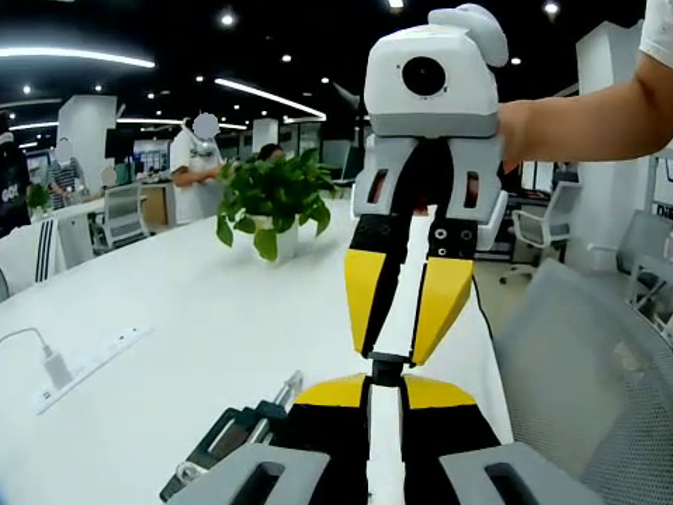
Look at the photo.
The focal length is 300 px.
Query: What's the distance to the stopper at pixel (385, 367) from the camera position?
Result: 121 millimeters
Query: Out of the spot at pixel (599, 172) and the spot at pixel (457, 51), which is closer in?
Result: the spot at pixel (457, 51)
Query: Camera-to-spot at pixel (469, 253) range?
Result: 124 millimeters
Query: The spot at pixel (194, 289) is how far from the stopper at pixel (385, 367)?
Result: 624 millimeters
Query: Could you figure out which of the spot at pixel (240, 148) and the spot at pixel (586, 69) is farther away?
Result: the spot at pixel (240, 148)
Query: 300 millimeters: is the spot at pixel (545, 156) farther than that from the camera? Reply YES or NO.
Result: NO
Query: the depth at the spot at pixel (194, 289)?
Result: 635 millimeters
